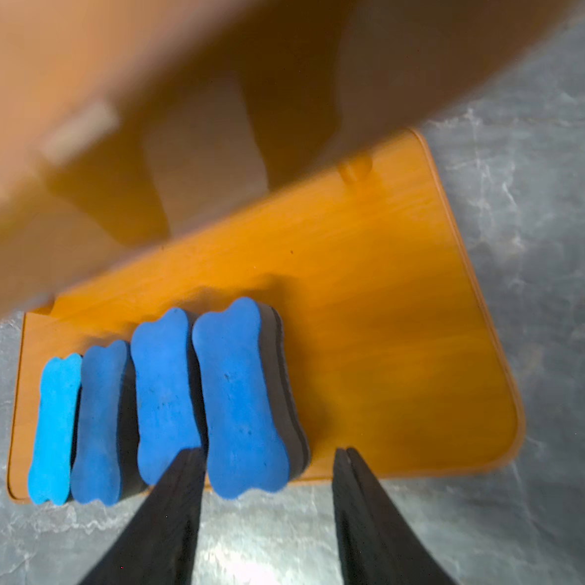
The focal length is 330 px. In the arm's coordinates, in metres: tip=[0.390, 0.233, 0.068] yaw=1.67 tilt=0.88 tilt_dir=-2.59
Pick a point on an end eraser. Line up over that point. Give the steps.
End eraser: pixel (244, 402)
Going straight down, the gripper lands at: (299, 456)
Gap right in the picture ≈ -0.017 m
Gap up in the picture ≈ 0.017 m
Picture right, in the arm's axes = (cos(yaw), sin(yaw)) = (cos(1.67), sin(1.67)) = (-0.099, 0.995)
Picture up, in the arm's axes = (-sin(yaw), cos(yaw)) = (-0.995, -0.099)
Move = gap right × picture right + gap up × picture up = -0.017 × (-0.099, 0.995) + 0.017 × (-0.995, -0.099) = (-0.015, -0.019) m
Target = tip + move = (0.390, 0.233) + (-0.015, -0.019) = (0.375, 0.214) m
Distance to move = √((-0.015)² + (-0.019)²) = 0.024 m
Lined up before moving (within 0.02 m)? 0.024 ≥ 0.02, so no
